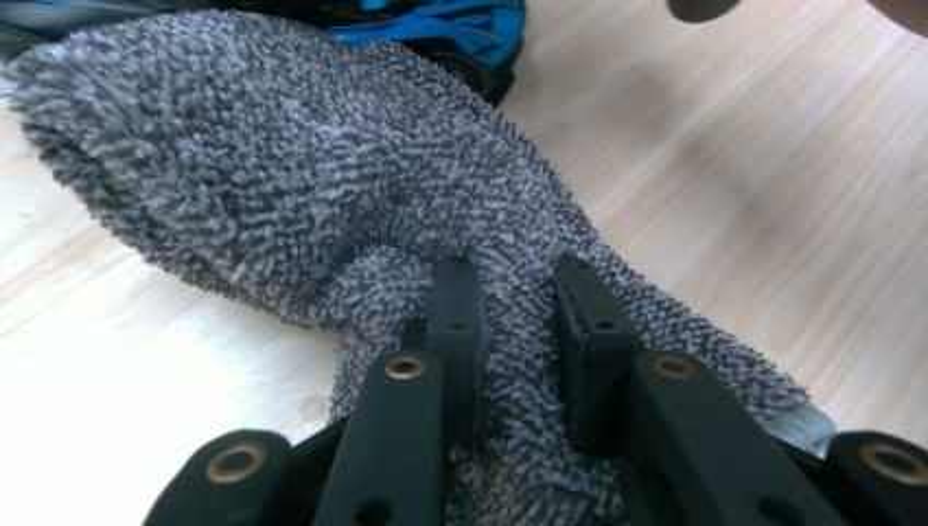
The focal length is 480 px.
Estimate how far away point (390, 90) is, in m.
0.099
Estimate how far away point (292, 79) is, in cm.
8.9
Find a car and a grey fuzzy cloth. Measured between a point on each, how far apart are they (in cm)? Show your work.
Car: at (438, 27), depth ≈ 13.2 cm
Grey fuzzy cloth: at (272, 187), depth ≈ 8.2 cm
Offset in the image plane ≈ 5.9 cm
Depth offset = 13.2 − 8.2 = 5.0 cm
Distance = √(offset in the image plane² + depth offset²) = √(5.9² + 5.0²) = 7.7 cm
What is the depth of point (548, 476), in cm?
7.7
